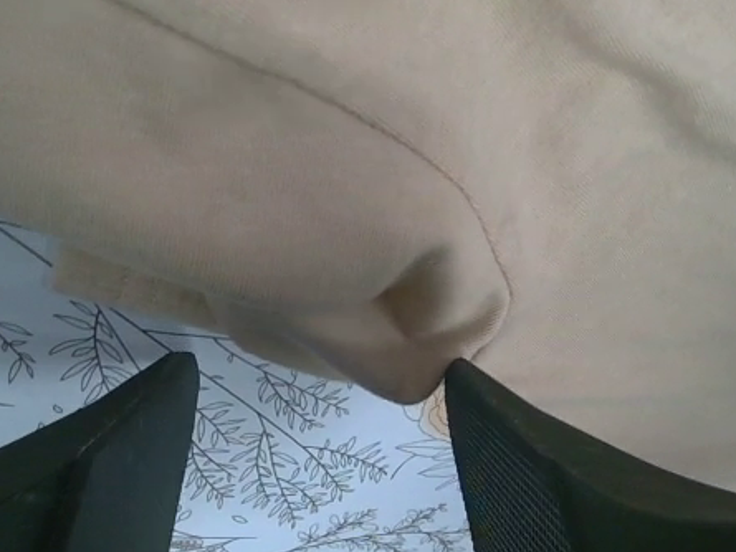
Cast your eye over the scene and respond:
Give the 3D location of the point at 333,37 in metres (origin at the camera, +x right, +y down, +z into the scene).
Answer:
(-0.006, -0.040, 0.108)

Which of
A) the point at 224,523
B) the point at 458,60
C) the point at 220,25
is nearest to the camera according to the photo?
the point at 220,25

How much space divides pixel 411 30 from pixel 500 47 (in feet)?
0.067

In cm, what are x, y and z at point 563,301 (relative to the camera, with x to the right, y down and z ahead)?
(5.2, 0.7, 17.7)

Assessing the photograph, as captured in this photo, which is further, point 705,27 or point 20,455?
point 705,27

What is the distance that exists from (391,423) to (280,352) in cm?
6.1

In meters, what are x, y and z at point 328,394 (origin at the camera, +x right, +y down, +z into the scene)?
(-0.011, 0.032, 0.174)

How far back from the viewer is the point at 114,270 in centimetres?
13.2

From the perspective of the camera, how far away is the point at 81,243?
0.104 meters

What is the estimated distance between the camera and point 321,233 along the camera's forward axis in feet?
0.369

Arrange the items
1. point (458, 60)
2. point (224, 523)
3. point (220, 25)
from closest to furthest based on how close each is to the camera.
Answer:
point (220, 25) → point (458, 60) → point (224, 523)

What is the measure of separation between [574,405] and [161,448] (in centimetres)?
13.3

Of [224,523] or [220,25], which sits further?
[224,523]

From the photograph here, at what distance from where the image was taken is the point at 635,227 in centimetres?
16.9

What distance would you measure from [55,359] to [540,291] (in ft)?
0.393

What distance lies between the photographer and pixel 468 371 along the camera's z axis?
13.6cm

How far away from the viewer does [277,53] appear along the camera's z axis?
0.106 m

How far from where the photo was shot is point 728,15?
0.460 ft

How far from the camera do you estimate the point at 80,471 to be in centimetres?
8.2

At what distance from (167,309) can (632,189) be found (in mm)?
113

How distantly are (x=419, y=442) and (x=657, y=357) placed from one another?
7.7 cm

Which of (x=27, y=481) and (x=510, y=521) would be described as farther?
(x=510, y=521)

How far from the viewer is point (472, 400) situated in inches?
4.96
